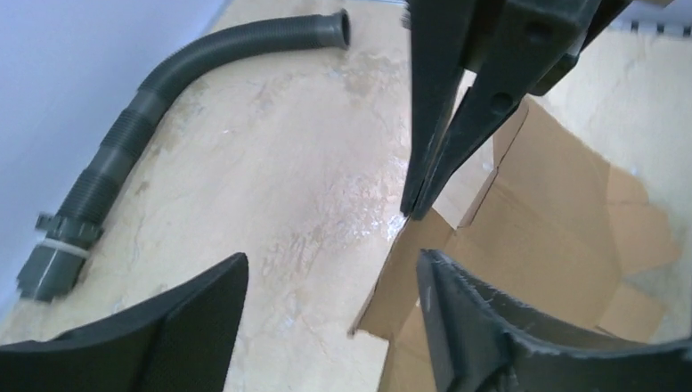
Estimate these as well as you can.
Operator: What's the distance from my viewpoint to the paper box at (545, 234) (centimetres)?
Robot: 30.4 cm
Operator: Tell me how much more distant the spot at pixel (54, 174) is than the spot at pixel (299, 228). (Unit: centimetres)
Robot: 7.4 cm
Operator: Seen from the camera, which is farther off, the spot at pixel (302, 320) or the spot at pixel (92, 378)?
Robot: The spot at pixel (302, 320)
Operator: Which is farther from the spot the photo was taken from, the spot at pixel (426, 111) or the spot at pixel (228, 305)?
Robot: The spot at pixel (426, 111)
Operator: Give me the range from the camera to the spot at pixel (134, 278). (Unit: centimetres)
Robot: 46.8 cm
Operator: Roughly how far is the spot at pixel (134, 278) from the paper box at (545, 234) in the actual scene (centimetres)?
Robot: 45.3 cm
